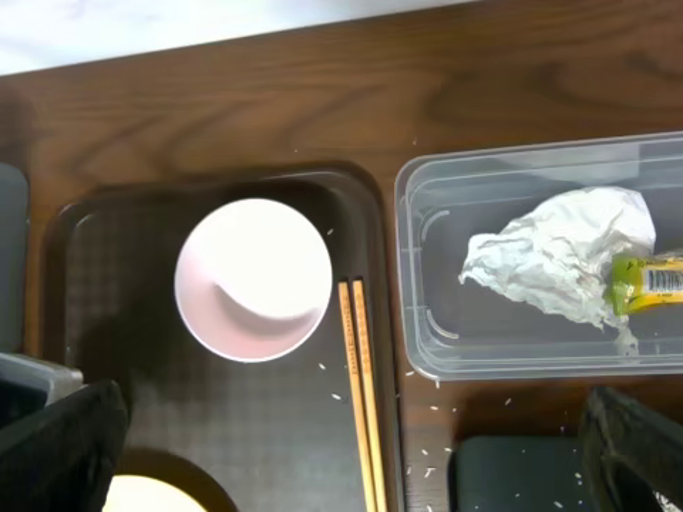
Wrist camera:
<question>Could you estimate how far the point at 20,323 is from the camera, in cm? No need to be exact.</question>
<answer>about 42 centimeters</answer>
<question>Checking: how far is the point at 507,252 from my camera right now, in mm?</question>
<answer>about 343 millimeters</answer>
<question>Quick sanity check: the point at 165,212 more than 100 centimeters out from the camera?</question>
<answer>no</answer>
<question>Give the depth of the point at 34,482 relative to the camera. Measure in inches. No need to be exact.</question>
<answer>about 3 inches</answer>
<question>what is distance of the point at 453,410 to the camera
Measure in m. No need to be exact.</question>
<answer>about 0.36 meters</answer>
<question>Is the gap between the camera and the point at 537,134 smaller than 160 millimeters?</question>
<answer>no</answer>
